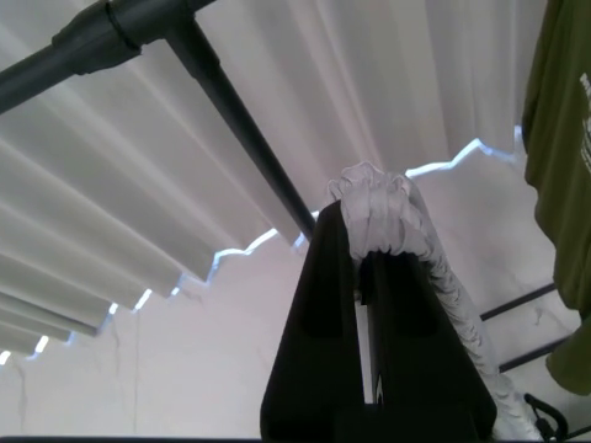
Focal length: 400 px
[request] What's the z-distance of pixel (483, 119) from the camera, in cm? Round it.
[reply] 129 centimeters.
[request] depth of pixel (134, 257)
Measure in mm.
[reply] 1415 millimeters.
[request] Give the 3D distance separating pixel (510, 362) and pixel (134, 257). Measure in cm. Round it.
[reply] 122 centimeters.
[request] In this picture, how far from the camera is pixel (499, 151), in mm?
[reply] 1372 millimeters.
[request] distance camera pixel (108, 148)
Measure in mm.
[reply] 1076 millimeters.
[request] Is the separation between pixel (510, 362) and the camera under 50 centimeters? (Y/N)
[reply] N.
